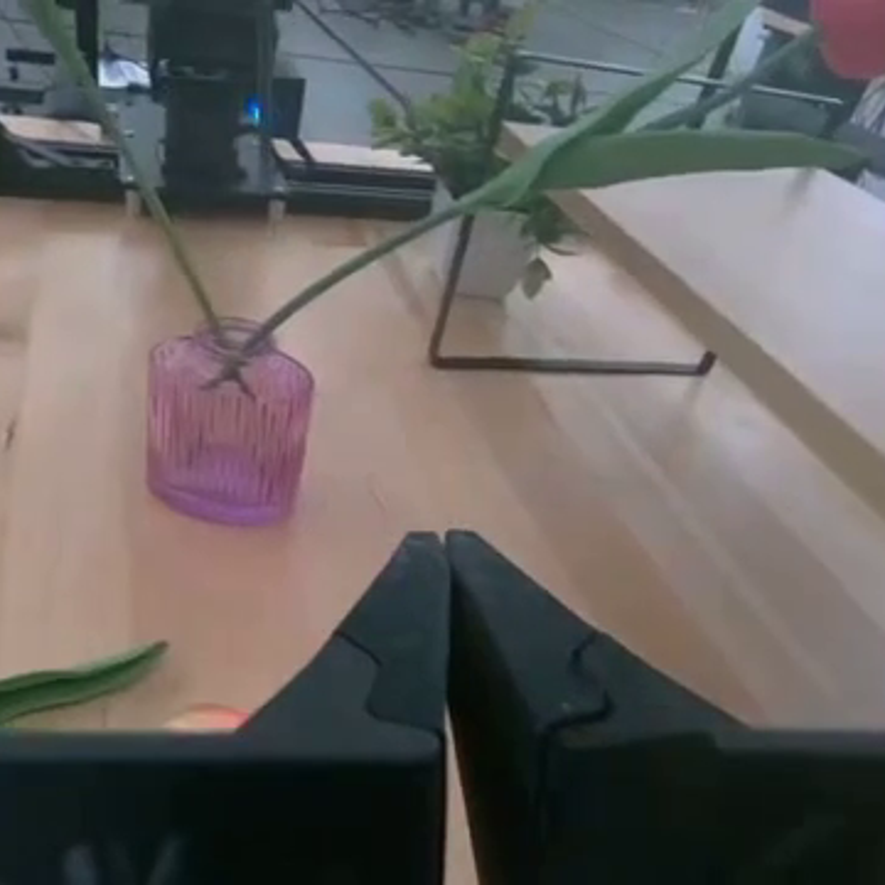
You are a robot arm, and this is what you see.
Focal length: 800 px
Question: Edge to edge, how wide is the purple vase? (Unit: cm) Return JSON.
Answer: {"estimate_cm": 6.6}

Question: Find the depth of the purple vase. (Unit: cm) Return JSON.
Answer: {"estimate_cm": 31.8}

